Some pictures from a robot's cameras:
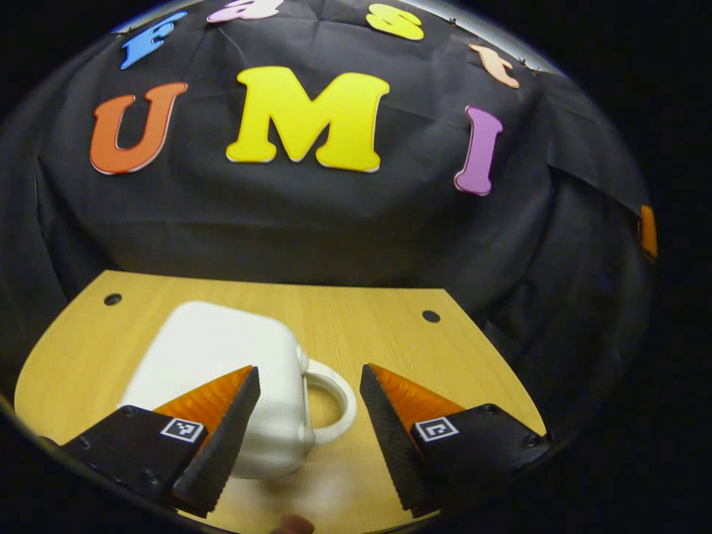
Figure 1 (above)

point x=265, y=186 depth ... 45 centimeters
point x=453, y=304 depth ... 68 centimeters
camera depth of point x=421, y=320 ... 58 centimeters
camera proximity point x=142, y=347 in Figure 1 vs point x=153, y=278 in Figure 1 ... point x=142, y=347 in Figure 1
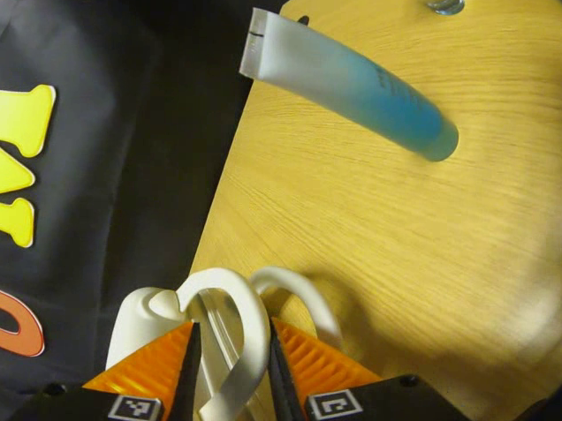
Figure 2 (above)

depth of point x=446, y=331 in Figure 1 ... 55 centimeters
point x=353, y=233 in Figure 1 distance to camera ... 56 centimeters
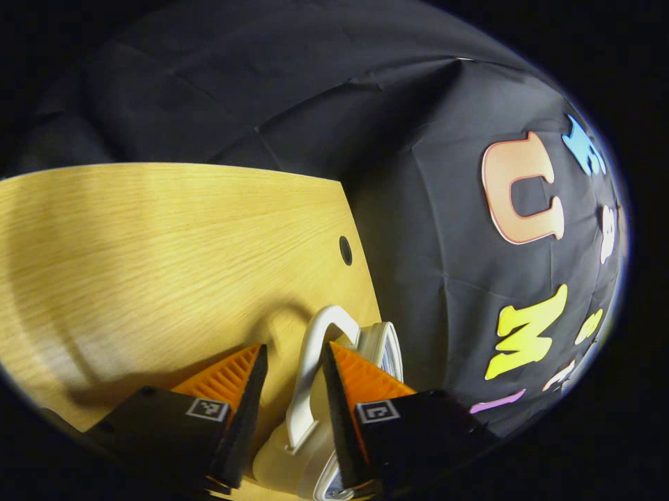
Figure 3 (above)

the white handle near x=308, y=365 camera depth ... 12 centimeters
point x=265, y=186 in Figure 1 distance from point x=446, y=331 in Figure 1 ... 58 centimeters
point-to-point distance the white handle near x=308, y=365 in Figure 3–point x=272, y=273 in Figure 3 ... 9 centimeters
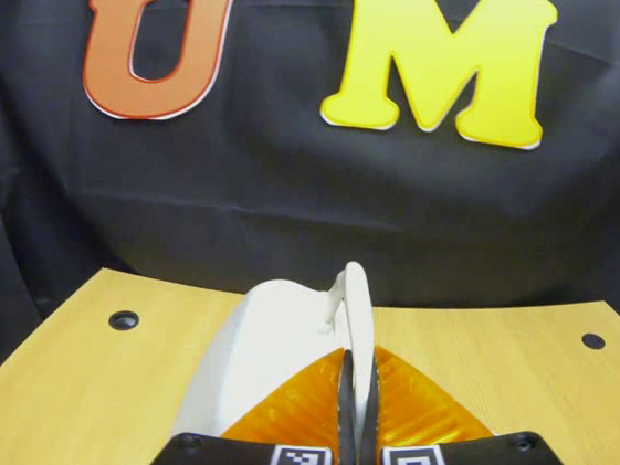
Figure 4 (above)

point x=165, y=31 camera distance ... 44 centimeters
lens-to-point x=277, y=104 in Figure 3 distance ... 32 centimeters
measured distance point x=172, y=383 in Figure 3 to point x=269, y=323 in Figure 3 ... 9 centimeters
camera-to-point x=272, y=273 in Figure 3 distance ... 17 centimeters
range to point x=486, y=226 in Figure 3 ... 40 centimeters
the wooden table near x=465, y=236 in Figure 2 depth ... 13 centimeters
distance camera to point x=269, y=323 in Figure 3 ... 15 centimeters
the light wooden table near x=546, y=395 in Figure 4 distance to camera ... 38 centimeters
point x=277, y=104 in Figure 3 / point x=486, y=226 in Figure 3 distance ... 51 centimeters
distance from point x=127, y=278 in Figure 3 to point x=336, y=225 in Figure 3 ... 31 centimeters
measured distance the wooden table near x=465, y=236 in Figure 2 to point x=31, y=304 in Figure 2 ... 74 centimeters
